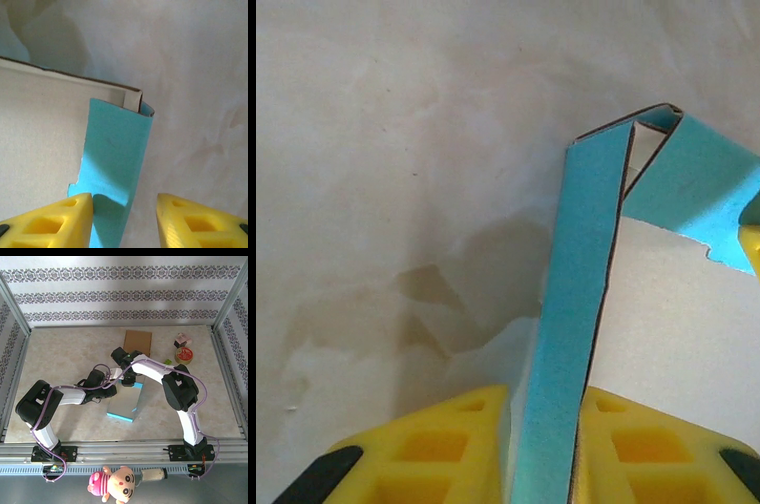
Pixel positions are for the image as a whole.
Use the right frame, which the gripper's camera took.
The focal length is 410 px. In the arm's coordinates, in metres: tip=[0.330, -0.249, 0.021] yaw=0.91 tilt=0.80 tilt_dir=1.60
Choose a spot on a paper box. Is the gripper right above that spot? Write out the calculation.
Paper box: pixel (682, 347)
Going straight down, the gripper lands at: (537, 406)
Error right in the picture ≈ 0.065 m
Error up in the picture ≈ 0.004 m
Picture right, in the arm's axes = (cos(yaw), sin(yaw)) = (cos(0.91), sin(0.91)) = (0.614, 0.790)
Picture up, in the arm's axes = (-sin(yaw), cos(yaw)) = (-0.790, 0.614)
Move = error right · picture right + error up · picture up = 0.065 · (0.614, 0.790) + 0.004 · (-0.790, 0.614) = (0.037, 0.054) m
Goal = tip + move = (0.330, -0.249) + (0.037, 0.054) = (0.367, -0.195) m
Length of the move = √(0.037² + 0.054²) = 0.065 m
Lined up (within 0.02 m)? 0.065 ≥ 0.02, so no
